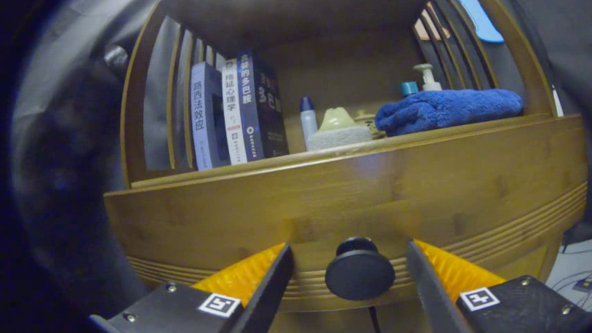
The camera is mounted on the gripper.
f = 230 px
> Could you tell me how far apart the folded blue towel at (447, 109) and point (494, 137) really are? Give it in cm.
roughly 6.3 centimetres
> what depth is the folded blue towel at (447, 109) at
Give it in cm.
roughly 18.7 centimetres
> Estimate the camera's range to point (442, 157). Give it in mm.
roughly 154 millimetres
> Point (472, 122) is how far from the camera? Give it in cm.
roughly 18.6 centimetres
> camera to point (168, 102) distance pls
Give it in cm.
roughly 33.5 centimetres
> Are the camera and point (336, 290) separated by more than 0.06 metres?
yes
